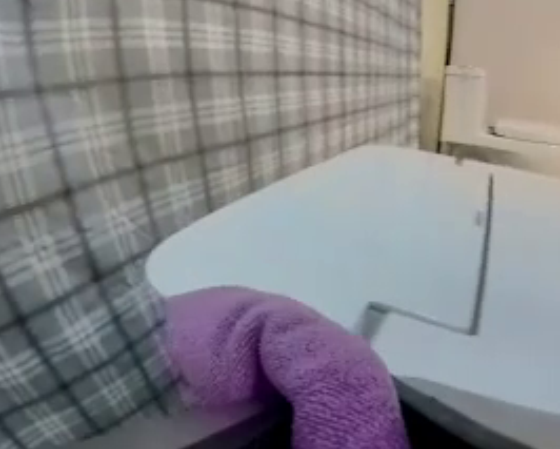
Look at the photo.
1. What's the depth of the spot at column 142, row 199 in this frame? (Unit: centimeters)
31.1cm
2. I want the one farther from the camera, the spot at column 188, row 203 or the purple cloth located at column 304, row 355.
the spot at column 188, row 203
3. What depth does the camera see the spot at column 116, row 243 at? (Unit: centimeters)
29.6cm
4. Which has the larger distance to the camera, the spot at column 232, row 24 or the spot at column 112, row 298?
the spot at column 232, row 24
